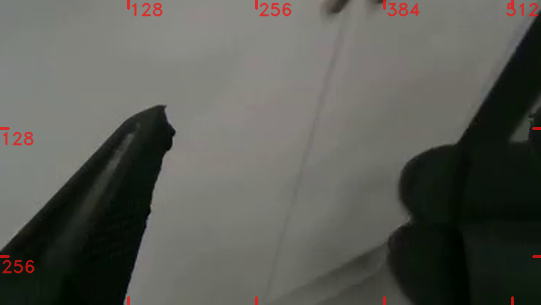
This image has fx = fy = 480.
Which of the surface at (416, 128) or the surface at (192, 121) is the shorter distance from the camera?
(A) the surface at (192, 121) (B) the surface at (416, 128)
A

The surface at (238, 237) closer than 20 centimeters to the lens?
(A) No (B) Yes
A

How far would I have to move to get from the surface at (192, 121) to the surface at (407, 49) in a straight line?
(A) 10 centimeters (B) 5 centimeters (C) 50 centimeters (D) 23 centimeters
D

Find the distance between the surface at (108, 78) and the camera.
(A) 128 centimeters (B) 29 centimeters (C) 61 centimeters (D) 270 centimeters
B

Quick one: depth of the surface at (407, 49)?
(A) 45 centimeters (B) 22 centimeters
A

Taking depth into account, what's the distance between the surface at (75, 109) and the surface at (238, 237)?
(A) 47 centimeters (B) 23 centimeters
B

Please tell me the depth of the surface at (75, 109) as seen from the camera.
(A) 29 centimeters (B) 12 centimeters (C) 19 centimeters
A

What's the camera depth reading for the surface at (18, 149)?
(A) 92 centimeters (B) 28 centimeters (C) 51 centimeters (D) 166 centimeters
B

